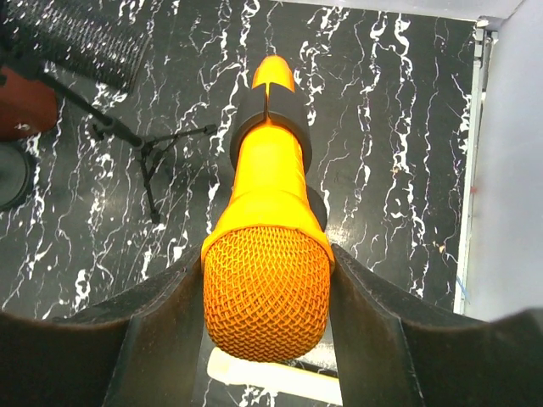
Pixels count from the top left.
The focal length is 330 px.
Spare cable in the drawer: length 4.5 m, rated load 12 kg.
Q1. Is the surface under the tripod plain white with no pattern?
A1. No, it's dark with white marble-like veins.

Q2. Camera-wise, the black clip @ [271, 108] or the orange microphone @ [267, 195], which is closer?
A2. the orange microphone

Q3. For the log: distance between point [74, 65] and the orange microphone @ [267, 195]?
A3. 14.4 cm

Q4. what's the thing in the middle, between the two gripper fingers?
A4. It's an orange microphone with a mesh head.

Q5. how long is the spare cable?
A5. The spare cable is 4.5 m long.

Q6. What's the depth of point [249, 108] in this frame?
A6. 17.9 cm

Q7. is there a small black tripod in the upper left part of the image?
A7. Yes, a small black tripod is there.

